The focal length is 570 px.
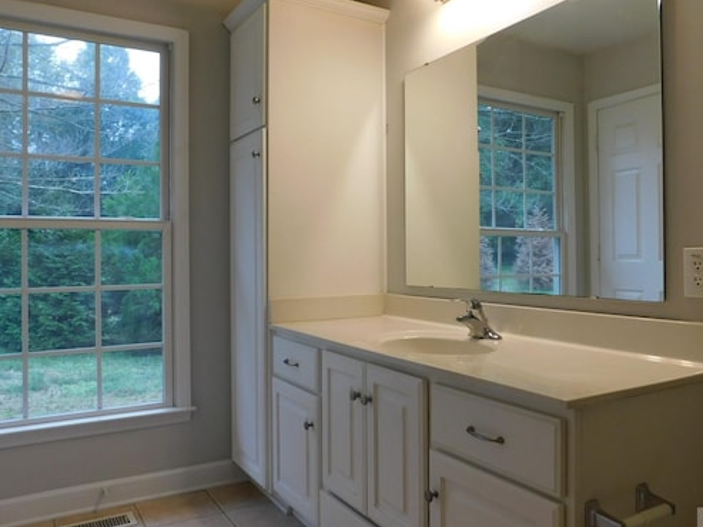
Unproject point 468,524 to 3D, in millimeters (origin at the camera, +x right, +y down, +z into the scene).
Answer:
(273, 608, 1336)

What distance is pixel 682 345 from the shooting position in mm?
1372

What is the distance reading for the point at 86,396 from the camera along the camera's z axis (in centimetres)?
256

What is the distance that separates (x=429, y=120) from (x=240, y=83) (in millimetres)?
894

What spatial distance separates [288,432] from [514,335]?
0.91m

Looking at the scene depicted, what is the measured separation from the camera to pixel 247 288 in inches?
99.4

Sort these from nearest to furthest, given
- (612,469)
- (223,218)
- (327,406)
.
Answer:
(612,469) < (327,406) < (223,218)

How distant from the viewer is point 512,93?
1.90m

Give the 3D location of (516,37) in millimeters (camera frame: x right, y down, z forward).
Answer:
(550, -751, 1860)

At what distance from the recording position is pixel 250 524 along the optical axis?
2338 millimetres

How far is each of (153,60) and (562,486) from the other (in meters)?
2.45

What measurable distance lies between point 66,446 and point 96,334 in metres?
0.47

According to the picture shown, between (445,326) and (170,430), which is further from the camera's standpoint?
(170,430)

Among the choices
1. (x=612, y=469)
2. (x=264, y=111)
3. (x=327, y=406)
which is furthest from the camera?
(x=264, y=111)

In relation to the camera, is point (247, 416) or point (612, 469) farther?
point (247, 416)

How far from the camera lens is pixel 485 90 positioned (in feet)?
6.57

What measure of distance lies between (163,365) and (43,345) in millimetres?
486

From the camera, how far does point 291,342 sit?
2.17 meters

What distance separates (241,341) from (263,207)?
64 centimetres

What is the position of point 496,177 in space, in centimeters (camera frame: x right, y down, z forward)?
(51, -30, 198)

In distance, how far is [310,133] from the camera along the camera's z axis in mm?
2380

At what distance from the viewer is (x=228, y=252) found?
2753mm
